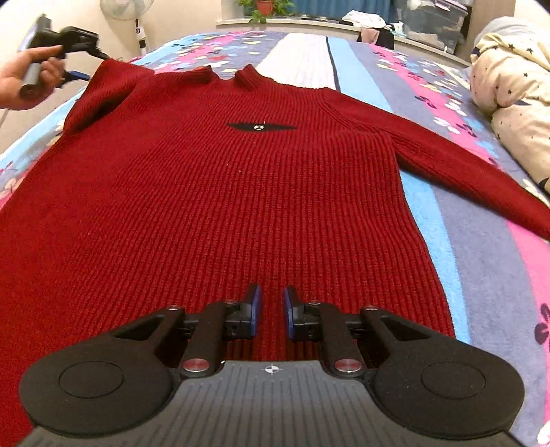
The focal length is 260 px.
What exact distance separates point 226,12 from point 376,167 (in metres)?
2.059

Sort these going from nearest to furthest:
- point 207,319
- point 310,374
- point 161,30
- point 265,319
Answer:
point 310,374 < point 207,319 < point 265,319 < point 161,30

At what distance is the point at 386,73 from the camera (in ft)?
2.055

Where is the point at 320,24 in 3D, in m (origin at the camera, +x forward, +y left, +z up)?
(1.368, -0.335, 1.441)

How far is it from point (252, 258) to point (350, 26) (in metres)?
1.924

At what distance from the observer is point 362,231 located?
0.196m

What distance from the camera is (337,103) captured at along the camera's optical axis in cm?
35.2

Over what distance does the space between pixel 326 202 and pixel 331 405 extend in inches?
7.30

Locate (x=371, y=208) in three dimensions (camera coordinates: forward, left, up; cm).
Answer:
(21.2, -8.5, 1.9)

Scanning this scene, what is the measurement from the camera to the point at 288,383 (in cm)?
5.1

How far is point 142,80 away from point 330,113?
348mm

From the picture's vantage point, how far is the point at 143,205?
21.2 cm

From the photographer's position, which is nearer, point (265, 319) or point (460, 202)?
point (265, 319)

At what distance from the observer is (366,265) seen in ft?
0.577

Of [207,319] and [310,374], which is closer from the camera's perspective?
[310,374]

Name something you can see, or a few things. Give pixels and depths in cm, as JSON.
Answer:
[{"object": "red sweater", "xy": [220, 192], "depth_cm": 22.4}, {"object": "bed", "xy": [481, 275], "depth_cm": 18.1}]

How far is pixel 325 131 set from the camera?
0.299 metres

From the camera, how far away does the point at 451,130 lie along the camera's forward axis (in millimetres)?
399
